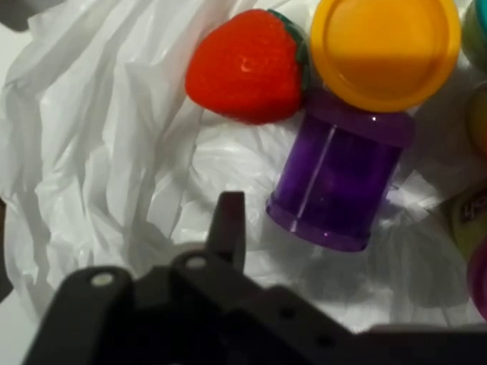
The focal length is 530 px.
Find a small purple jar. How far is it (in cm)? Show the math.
Position in the image: (326, 200)
Opposite edges: (290, 153), (387, 188)
Span in the image = sqrt((387 - 290)**2 + (188 - 153)**2) = 103 px
Physical span ~ 4.1 cm
Distance from the camera = focal length * physical span / span in the image = 530 * 4.1 / 103 = 21.1 cm
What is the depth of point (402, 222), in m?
0.241
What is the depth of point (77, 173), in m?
0.217
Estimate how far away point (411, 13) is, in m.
0.181
